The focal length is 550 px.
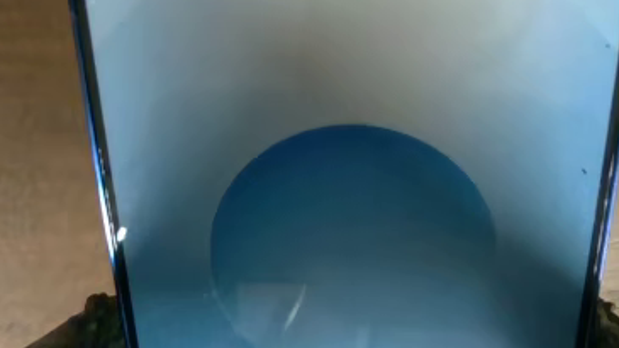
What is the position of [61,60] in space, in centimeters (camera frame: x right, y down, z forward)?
(-9.0, -4.2, 20.9)

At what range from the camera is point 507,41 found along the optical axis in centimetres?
6.9

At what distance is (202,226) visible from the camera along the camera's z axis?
84mm

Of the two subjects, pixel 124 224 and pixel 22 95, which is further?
pixel 22 95

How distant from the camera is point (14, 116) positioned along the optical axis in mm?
214

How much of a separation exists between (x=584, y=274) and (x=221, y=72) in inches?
2.37

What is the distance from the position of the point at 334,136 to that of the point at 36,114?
0.567 ft

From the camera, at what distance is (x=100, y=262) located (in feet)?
0.753

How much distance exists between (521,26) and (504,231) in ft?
0.097

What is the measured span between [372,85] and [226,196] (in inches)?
1.05

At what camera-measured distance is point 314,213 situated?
3.20 inches

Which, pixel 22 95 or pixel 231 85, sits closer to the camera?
pixel 231 85

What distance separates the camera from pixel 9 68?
209 mm

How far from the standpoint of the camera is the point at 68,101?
0.698ft

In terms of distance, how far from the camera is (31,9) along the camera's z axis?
204 mm

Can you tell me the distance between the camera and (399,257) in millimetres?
82

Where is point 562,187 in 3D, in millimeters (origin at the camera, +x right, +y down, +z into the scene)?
(36, 2, 75)

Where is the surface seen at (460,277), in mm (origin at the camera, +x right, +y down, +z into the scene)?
(23, 16, 82)

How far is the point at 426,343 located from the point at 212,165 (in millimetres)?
43
